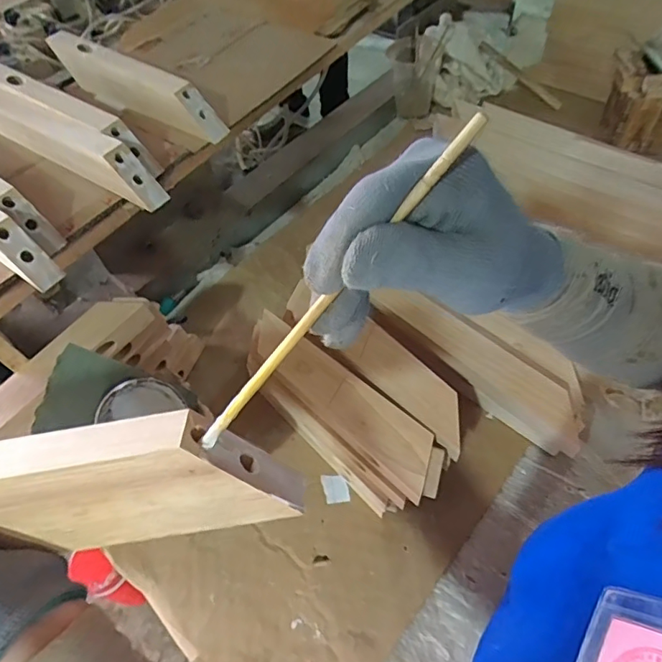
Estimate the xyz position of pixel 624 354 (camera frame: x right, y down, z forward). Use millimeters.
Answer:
(188, 15, 315)

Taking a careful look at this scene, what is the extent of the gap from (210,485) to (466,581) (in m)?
0.44

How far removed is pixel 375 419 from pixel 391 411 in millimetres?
22

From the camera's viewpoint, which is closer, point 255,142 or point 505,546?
point 505,546

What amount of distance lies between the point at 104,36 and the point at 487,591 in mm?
1524

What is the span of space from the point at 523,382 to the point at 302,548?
13.03 inches

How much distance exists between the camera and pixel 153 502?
231mm

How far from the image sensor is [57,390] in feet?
1.58

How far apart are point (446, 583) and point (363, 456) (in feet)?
0.57

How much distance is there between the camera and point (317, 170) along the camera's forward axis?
945 mm

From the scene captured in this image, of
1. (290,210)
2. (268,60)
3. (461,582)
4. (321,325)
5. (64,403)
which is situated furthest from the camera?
(290,210)

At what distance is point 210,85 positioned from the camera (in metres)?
0.70

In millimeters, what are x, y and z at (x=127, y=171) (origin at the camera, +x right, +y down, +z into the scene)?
(-222, -173, 535)

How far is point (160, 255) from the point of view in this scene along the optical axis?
0.80m

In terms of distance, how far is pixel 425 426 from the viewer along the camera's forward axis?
544 mm

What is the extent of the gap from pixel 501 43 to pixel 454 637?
1375mm

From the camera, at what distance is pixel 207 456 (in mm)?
226

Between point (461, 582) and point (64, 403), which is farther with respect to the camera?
point (461, 582)

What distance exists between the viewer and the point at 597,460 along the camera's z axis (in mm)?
633

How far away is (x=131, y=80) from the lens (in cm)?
63.2

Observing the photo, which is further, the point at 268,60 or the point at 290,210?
the point at 290,210

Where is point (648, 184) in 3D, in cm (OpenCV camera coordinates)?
(48.4, -22.2, 74.8)

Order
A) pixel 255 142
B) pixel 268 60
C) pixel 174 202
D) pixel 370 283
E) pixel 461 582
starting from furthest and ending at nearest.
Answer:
pixel 255 142 → pixel 174 202 → pixel 268 60 → pixel 461 582 → pixel 370 283
